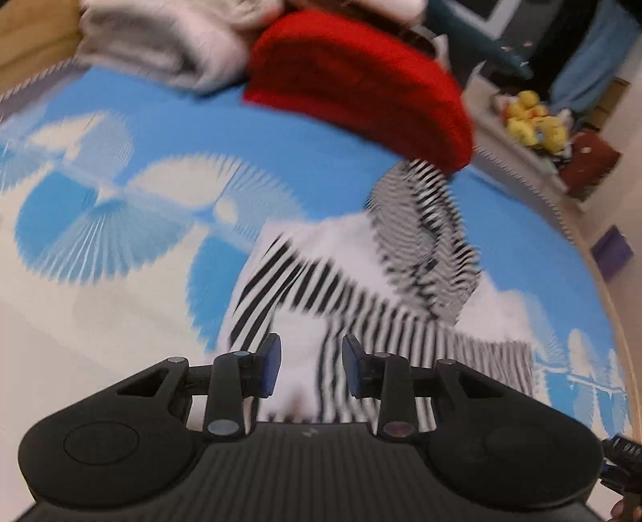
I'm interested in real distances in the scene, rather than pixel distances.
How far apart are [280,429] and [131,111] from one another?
638 millimetres

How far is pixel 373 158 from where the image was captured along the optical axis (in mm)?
625

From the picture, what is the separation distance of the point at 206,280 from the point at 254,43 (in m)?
0.59

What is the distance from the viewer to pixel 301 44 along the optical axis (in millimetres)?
469

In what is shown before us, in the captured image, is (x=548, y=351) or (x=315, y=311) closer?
(x=315, y=311)

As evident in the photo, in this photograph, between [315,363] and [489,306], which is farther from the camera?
[489,306]

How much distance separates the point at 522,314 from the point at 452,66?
683mm

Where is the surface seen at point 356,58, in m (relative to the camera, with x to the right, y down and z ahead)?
(0.090, -0.432, 0.476)

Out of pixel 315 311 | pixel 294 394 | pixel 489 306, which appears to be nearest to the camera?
pixel 294 394

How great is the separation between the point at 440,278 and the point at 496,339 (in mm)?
148

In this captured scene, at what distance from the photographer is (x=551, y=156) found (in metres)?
0.98

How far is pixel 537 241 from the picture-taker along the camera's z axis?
74.0 centimetres

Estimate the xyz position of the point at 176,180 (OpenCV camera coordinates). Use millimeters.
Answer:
(-204, -138, 396)

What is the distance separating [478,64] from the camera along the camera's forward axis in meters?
0.57

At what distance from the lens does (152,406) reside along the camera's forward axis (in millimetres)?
62

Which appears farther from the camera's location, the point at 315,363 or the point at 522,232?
the point at 522,232

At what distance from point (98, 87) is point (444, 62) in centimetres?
89.6

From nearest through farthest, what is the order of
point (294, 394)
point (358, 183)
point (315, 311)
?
point (294, 394) → point (315, 311) → point (358, 183)

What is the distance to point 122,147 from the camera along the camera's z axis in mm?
393

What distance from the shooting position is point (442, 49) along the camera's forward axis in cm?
58.7

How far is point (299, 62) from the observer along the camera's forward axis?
509 mm

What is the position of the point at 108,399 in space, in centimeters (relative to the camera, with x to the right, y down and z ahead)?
(-5.5, 3.4, 6.0)

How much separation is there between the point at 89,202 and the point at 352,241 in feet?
1.27
